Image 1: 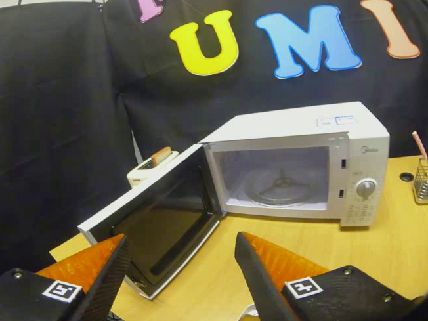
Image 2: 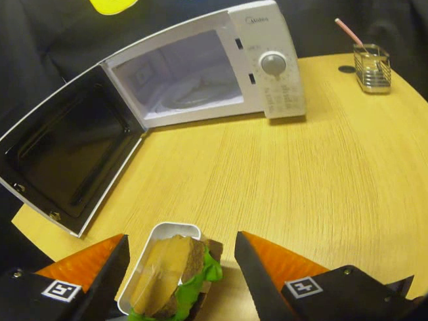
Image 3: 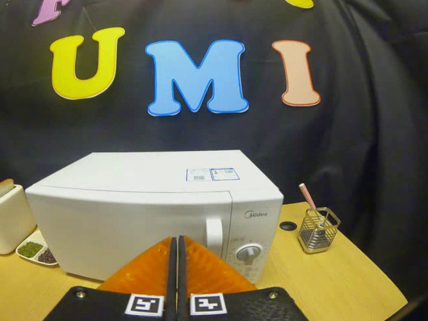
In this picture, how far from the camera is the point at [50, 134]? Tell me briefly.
I'd estimate 24.3 in.
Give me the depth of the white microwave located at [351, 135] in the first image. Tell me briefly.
Maybe 12.2 in.
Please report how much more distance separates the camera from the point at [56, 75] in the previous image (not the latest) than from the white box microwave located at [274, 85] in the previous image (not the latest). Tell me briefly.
Looks like 21.5 in.
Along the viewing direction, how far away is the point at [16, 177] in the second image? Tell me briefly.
Around 8.5 in.
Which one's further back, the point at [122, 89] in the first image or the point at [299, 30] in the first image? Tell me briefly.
The point at [122, 89] in the first image is the farther one.
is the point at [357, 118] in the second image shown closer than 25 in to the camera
yes
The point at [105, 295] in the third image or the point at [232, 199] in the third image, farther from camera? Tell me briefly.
The point at [232, 199] in the third image sits farther back.
